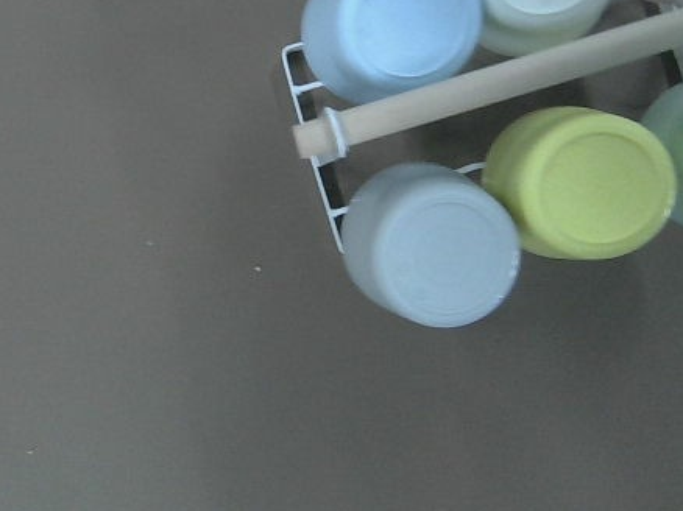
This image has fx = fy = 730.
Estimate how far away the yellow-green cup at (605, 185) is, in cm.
28.0
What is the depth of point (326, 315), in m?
0.440
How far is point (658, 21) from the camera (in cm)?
26.4
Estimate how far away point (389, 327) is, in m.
0.439
